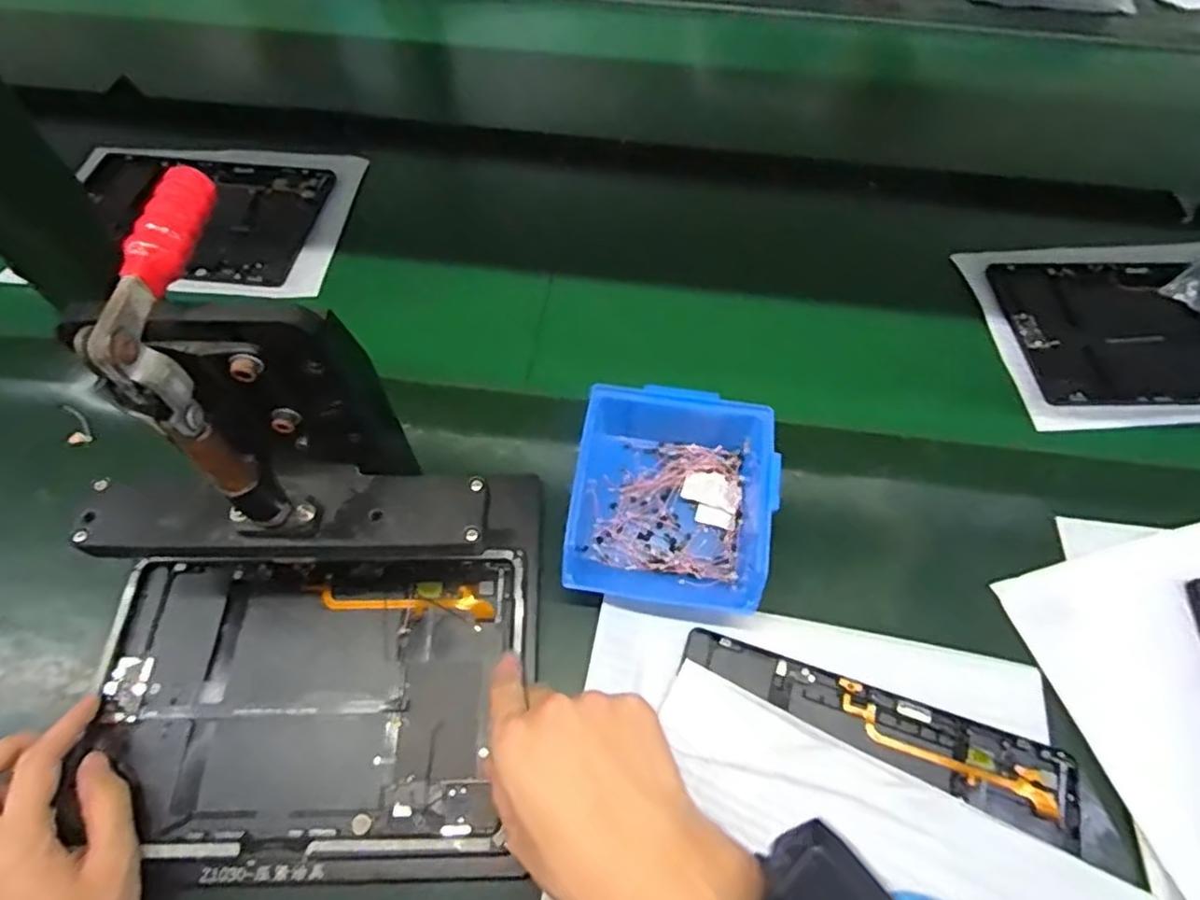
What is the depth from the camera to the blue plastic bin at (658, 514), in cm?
42.9
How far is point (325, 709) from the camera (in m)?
0.378
